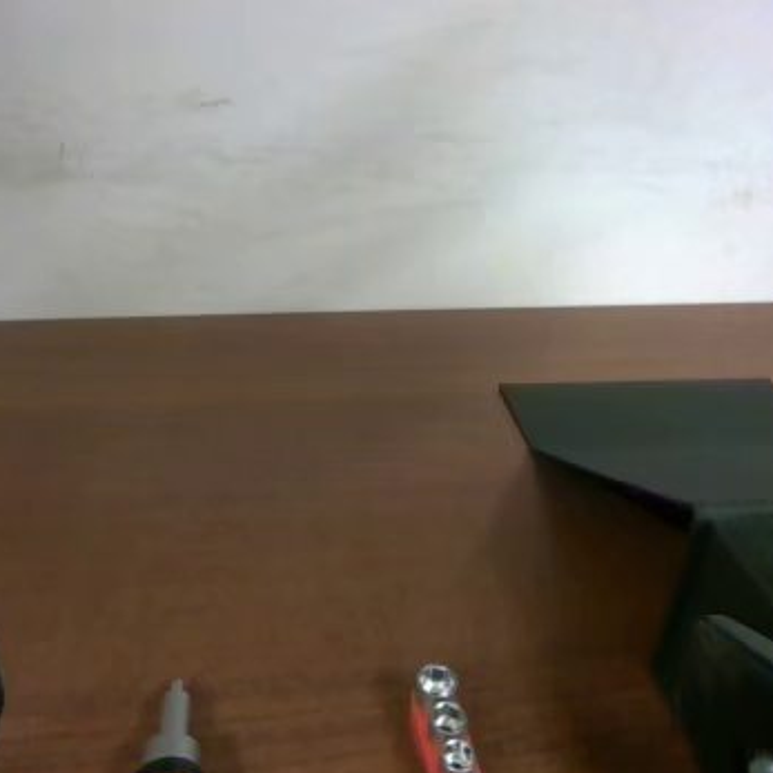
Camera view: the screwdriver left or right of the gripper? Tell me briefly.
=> I'd say left.
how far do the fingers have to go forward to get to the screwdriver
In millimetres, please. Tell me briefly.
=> 100mm.
